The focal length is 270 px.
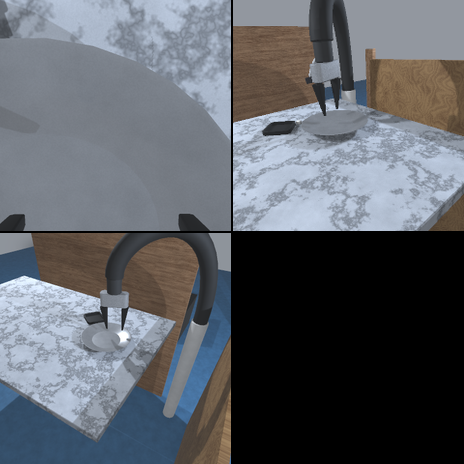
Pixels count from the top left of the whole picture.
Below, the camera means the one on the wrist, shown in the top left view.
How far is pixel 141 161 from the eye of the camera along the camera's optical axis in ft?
0.500

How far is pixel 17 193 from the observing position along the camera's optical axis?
155 millimetres

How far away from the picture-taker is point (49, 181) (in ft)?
0.506

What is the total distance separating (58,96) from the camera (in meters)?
0.135

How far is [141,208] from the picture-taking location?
16.2 cm

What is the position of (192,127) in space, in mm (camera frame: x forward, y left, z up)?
(134, -38, -6)

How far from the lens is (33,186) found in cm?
15.4

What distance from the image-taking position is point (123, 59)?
0.121m

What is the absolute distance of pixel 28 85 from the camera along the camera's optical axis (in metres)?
0.130
